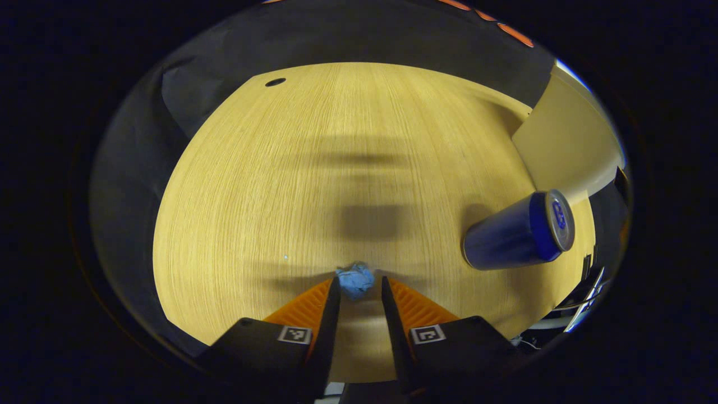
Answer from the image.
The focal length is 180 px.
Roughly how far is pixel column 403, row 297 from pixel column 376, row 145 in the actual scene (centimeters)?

20.9

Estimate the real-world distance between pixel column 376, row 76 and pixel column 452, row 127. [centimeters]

26.2

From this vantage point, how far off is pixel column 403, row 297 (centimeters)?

11.3

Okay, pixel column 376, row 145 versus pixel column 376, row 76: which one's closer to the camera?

pixel column 376, row 145

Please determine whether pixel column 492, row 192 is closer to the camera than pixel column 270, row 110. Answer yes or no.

Yes

